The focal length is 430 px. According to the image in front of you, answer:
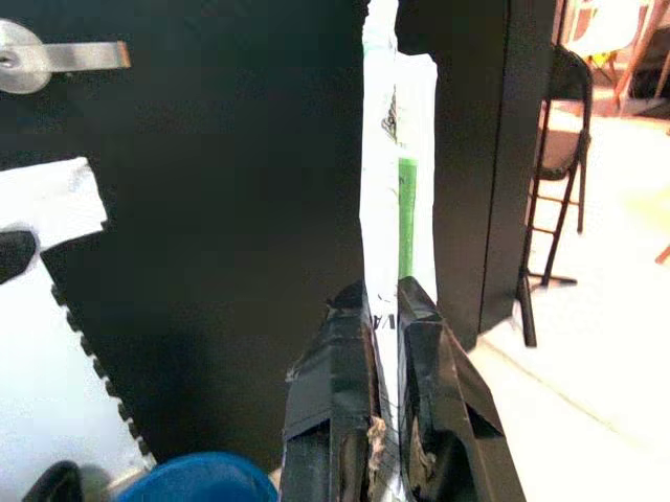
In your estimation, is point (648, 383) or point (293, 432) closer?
point (293, 432)

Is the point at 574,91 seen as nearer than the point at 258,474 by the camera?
No

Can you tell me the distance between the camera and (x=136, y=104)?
0.50 metres

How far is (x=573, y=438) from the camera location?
2.918ft

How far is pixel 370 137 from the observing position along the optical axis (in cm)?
8.8

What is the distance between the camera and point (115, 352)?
24.31 inches

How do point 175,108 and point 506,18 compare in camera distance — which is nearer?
point 175,108

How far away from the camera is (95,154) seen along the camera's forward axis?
1.632 feet

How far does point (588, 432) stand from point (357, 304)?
3.435 feet

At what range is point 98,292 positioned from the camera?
0.57 meters

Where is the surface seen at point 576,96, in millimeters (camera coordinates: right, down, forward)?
(627, -386, 1100)

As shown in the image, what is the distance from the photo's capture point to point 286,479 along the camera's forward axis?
62mm

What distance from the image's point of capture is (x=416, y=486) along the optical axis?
73mm

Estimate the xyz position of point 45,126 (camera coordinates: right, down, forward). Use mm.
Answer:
(-316, -130, 462)

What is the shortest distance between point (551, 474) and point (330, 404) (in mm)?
982

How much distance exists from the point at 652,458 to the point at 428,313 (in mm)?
1056

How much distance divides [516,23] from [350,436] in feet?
3.06
